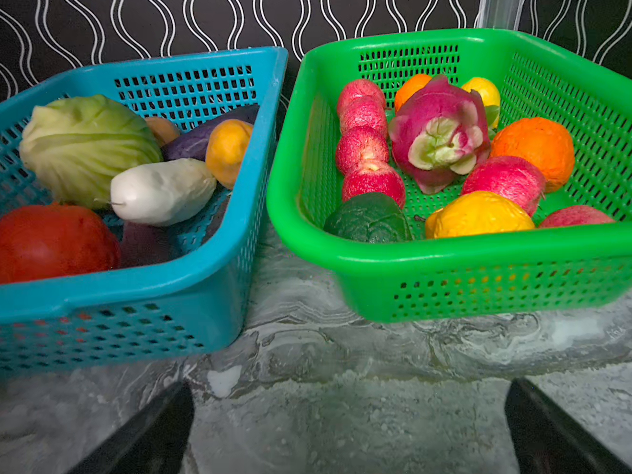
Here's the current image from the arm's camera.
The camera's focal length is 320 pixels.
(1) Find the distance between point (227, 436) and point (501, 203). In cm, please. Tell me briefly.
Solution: Around 20.3 cm, point to point.
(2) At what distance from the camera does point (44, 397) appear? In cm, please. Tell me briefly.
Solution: 22.7 cm or so.
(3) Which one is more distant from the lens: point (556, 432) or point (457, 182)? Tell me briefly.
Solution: That would be point (457, 182).
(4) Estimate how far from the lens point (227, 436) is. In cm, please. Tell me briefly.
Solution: It's about 19.1 cm away.
